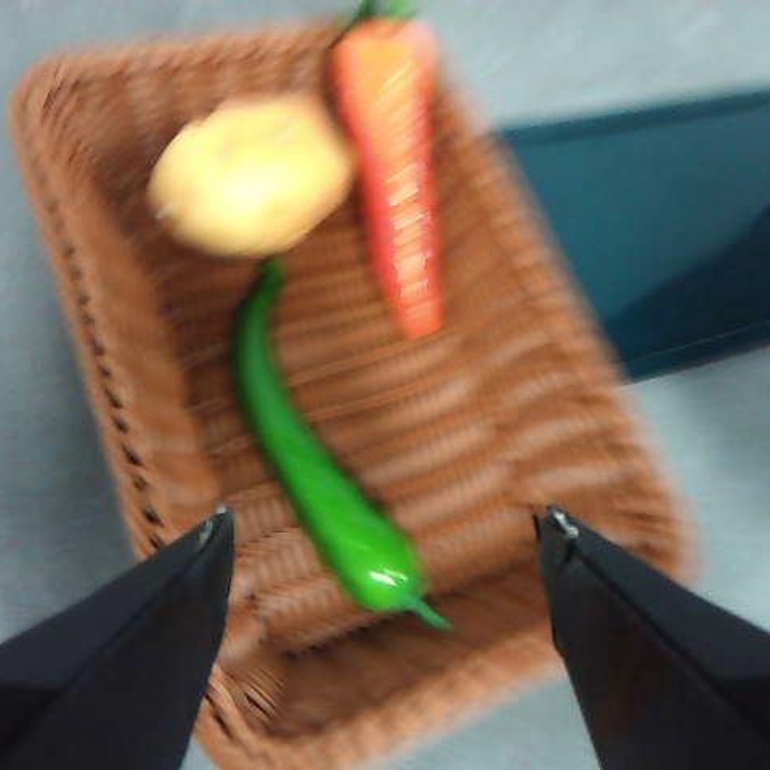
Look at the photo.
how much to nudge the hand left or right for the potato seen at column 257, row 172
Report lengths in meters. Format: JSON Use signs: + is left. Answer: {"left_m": 0.054}
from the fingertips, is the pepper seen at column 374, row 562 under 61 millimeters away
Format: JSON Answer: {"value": false}
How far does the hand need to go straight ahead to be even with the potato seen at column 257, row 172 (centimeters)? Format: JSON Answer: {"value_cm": 19.7}
